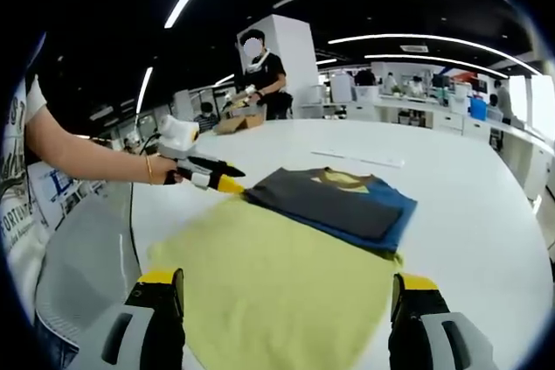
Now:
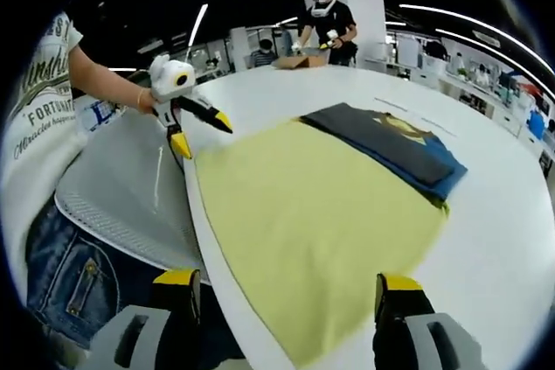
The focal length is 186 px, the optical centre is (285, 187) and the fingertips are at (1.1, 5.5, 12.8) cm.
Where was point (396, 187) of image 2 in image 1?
[343, 253]
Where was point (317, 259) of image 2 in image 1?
[275, 346]
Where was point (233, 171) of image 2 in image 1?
[182, 266]
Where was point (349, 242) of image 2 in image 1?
[302, 325]
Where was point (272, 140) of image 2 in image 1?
[214, 226]
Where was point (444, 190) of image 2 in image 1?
[394, 239]
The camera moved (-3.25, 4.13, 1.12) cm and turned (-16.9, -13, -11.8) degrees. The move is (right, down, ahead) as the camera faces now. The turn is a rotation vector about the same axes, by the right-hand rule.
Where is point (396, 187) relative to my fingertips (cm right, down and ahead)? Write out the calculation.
In image 1: (343, 253)
Lens distortion: too large to triangulate
Estimated depth ~ 21.9 cm
Right of the camera ~ 15.0 cm
Down from the camera ~ 0.0 cm
Offset = (right, down, depth) - fingertips = (15.0, 0.0, 21.9) - (1.1, 5.5, 12.8) = (13.9, -5.5, 9.1) cm
Between the fingers? no
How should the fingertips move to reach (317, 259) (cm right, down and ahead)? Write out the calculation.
In image 1: (275, 346)
Lens distortion: too large to triangulate
Estimated depth ~ 16.5 cm
Right of the camera ~ 3.0 cm
Down from the camera ~ 6.8 cm
Offset = (right, down, depth) - fingertips = (3.0, 6.8, 16.5) - (1.1, 5.5, 12.8) = (1.9, 1.3, 3.7) cm
Between the fingers? no
